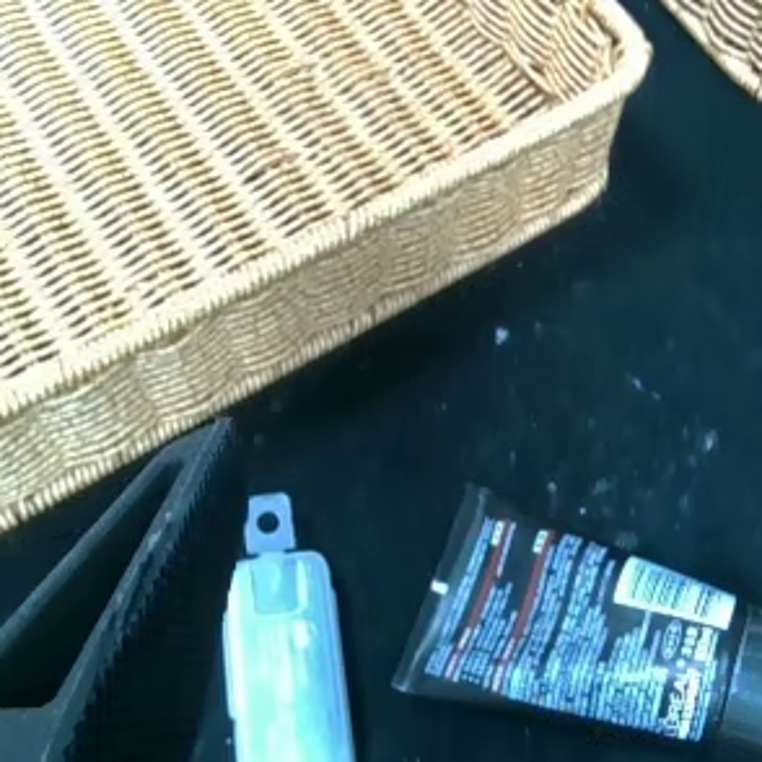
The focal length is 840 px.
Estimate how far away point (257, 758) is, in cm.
25.6
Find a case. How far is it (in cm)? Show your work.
Position in the image: (296, 752)
Edges: (231, 718), (349, 704)
Size in pixels = sqrt((349 - 231)**2 + (718 - 704)**2) = 119 px
Real size ~ 3.7 cm
Distance = focal length * real size / size in pixels = 840 * 3.7 / 119 = 26.1 cm
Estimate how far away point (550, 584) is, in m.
0.28
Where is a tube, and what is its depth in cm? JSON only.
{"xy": [597, 646], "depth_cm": 25.9}
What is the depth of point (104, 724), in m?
0.08
